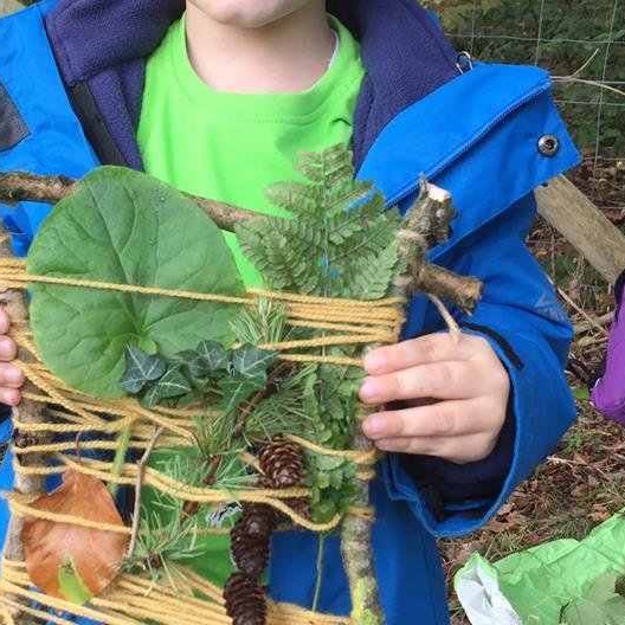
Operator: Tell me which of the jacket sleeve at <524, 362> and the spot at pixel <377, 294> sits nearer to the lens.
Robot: The spot at pixel <377, 294>.
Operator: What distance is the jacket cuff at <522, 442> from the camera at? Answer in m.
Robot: Around 0.685 m.
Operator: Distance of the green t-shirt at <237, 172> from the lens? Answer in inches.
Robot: Around 32.9 in.
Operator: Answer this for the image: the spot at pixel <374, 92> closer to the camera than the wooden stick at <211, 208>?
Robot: No.
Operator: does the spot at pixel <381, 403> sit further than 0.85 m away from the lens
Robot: No.
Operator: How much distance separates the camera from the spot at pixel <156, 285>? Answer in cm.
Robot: Around 62.5 cm.
